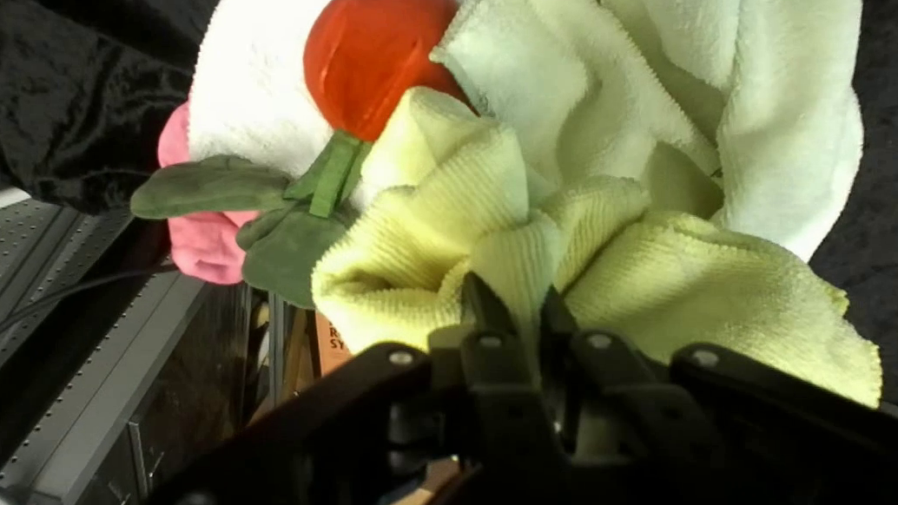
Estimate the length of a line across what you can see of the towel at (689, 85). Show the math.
Actual size: about 14.1 cm
Endpoints: (461, 85), (850, 85)
Apparent size = 850 - 461 = 389 px
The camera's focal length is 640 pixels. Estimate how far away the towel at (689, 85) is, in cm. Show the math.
Depth = focal length * actual size / apparent size = 640 * 14.1 / 389 = 23.2 cm
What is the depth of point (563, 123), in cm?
26.5
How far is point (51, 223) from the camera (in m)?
1.033
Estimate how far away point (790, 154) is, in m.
0.237
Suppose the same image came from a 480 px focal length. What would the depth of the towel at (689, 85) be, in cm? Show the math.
Depth = focal length * actual size / apparent size = 480 * 14.1 / 389 = 17.4 cm
